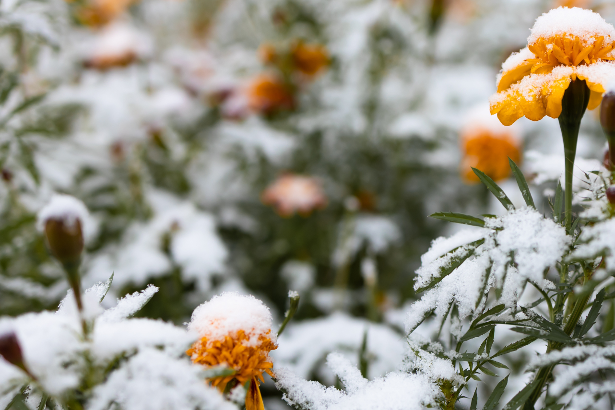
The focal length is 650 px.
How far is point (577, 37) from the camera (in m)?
0.20
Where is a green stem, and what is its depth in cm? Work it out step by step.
Position in the image: (571, 137)
Endpoints: (567, 231), (577, 80)
Apparent size = sqrt((577 - 567)^2 + (231 - 80)^2) = 151 px
True size: about 4.6 cm
Distance from the camera = focal length * true size / apparent size = 650 * 4.6 / 151 = 19.8 cm
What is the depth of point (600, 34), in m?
0.20
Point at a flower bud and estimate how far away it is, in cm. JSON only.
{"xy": [613, 119], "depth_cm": 18.3}
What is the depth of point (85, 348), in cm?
16.8
